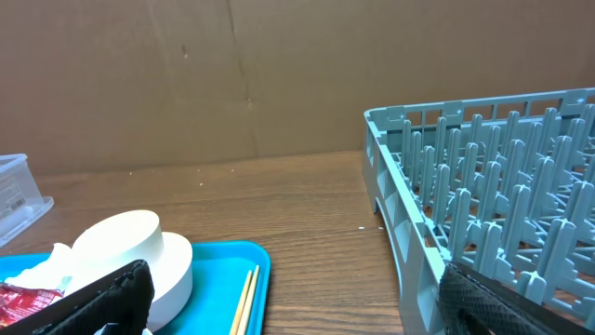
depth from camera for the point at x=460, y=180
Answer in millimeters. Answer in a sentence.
Looking through the camera, the point at x=460, y=180 is about 428 millimeters away.

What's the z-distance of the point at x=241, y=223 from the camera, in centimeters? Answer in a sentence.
The camera is separated from the point at x=241, y=223 by 44.6 centimeters.

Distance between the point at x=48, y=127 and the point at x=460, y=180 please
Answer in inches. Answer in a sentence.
The estimated distance from the point at x=460, y=180 to the point at x=48, y=127 is 31.6 inches.

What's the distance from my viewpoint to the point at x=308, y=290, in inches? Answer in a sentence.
The estimated depth of the point at x=308, y=290 from the camera is 12.7 inches.

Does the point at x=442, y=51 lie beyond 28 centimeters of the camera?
yes

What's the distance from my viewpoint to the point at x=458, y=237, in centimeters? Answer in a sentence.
The point at x=458, y=237 appears at a camera distance of 30.3 centimeters.

